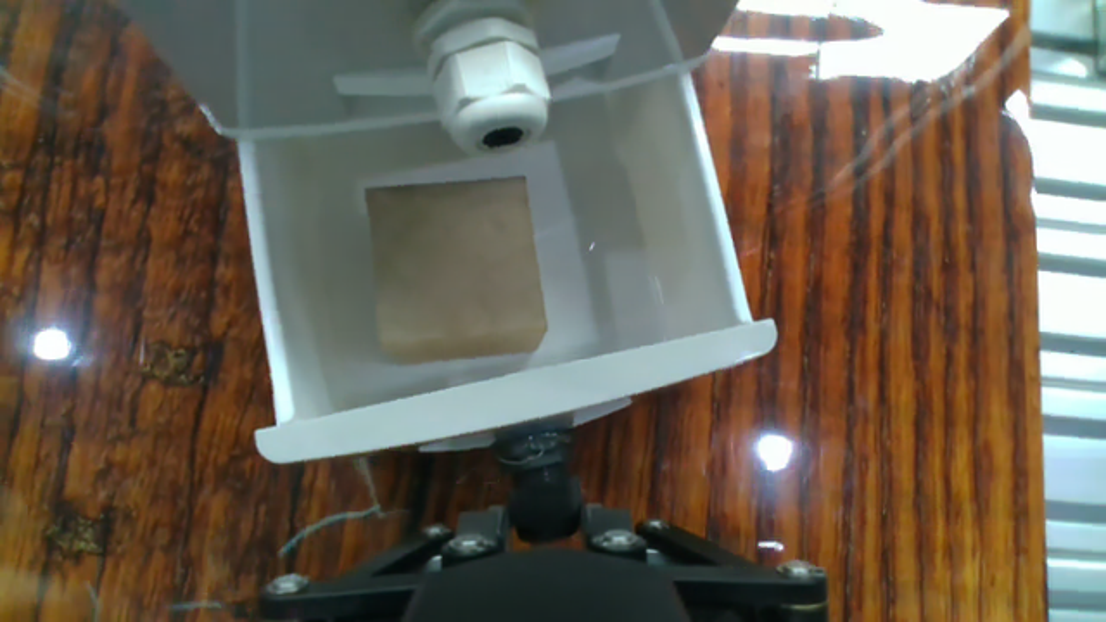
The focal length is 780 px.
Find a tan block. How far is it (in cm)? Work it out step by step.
Location: (455, 256)
Edges: (450, 184), (464, 356)
Span in the image = √((464 − 450)² + (356 − 184)²) = 173 px
Real span ≈ 6.1 cm
Depth = focal length × real span / span in the image = 780 × 6.1 / 173 = 27.5 cm
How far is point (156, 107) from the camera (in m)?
0.353
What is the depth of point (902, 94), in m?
0.391
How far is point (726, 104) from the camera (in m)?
0.380
